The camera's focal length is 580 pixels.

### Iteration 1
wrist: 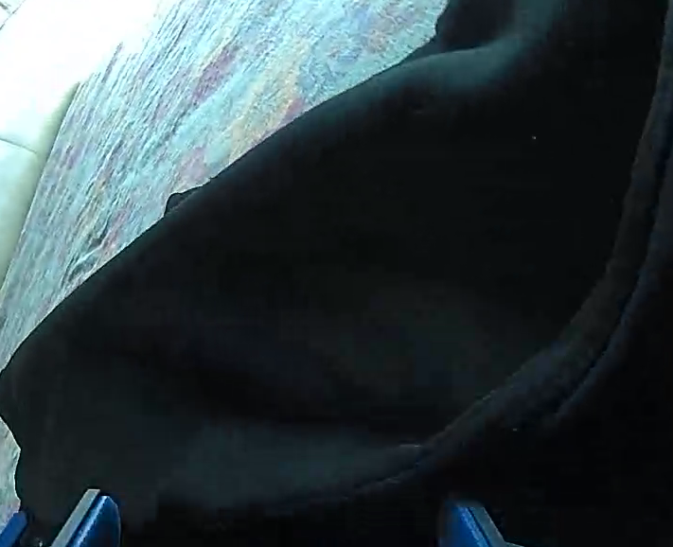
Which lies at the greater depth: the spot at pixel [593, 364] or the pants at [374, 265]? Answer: pants at [374, 265]
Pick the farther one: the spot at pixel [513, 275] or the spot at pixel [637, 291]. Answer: spot at pixel [513, 275]

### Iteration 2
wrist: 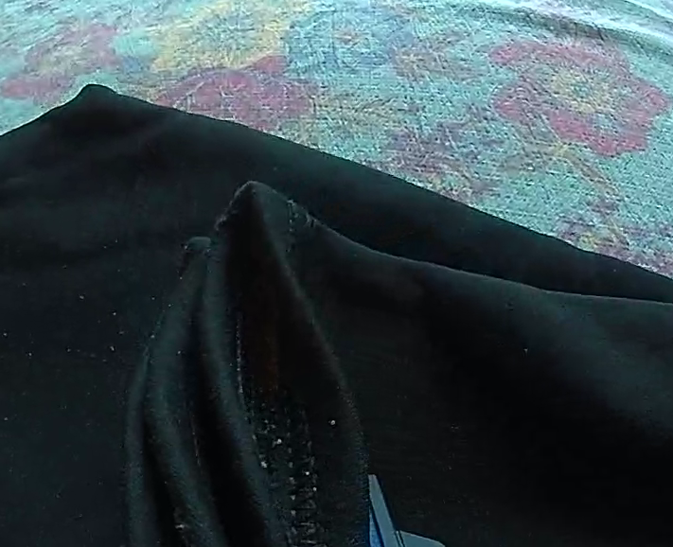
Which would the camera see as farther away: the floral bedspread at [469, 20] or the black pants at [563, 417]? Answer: floral bedspread

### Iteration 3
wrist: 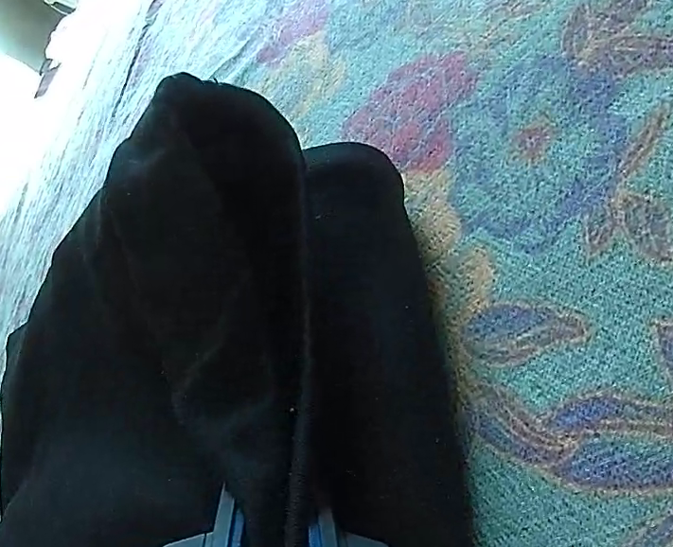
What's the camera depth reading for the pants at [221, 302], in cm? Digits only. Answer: 13.0
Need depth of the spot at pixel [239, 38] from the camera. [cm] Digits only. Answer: 35.2
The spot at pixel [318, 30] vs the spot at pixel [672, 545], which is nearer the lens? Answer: spot at pixel [672, 545]
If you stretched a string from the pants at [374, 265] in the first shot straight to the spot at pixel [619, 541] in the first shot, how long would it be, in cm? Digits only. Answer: 9.8
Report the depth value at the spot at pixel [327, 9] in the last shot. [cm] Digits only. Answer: 26.4
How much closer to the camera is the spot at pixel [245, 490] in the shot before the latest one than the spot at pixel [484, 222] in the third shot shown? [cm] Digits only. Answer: 6.1
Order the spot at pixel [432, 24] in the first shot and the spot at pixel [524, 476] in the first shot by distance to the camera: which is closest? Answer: spot at pixel [524, 476] in the first shot
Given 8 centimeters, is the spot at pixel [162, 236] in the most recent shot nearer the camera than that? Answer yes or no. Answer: No
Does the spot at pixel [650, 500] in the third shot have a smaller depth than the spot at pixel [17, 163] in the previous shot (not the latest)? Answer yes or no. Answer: Yes
